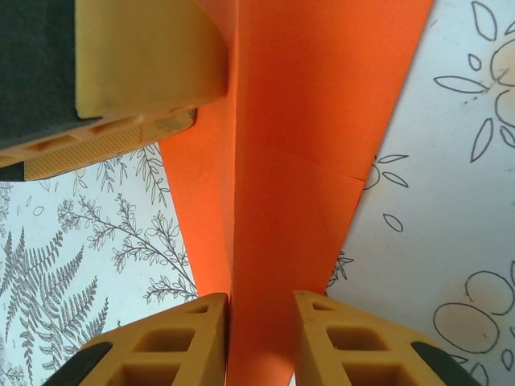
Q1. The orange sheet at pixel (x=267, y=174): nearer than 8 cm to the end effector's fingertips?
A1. Yes.

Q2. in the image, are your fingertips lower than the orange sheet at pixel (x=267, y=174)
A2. Yes.

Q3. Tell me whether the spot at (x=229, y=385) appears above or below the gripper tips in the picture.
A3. Below.

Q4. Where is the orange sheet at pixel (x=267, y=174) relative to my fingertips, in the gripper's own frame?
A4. 0.2 cm to the right, then 3.7 cm up, then 1.3 cm forward.

